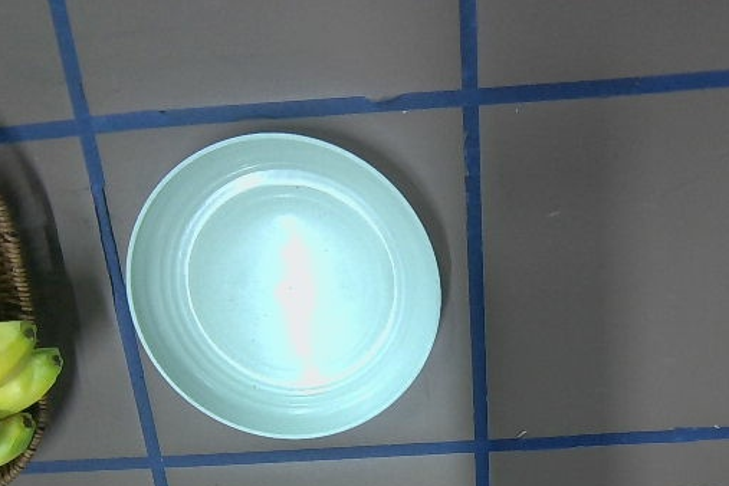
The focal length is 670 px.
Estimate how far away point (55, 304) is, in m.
0.453
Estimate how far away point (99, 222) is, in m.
0.434
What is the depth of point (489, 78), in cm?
40.1
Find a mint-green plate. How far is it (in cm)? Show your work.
Position in the image: (285, 282)
Endpoints: (128, 286), (439, 286)
Size in the image = 439 - 128 = 311 px
Real size: about 19.6 cm
Depth = focal length * real size / size in the image = 670 * 19.6 / 311 = 42.2 cm
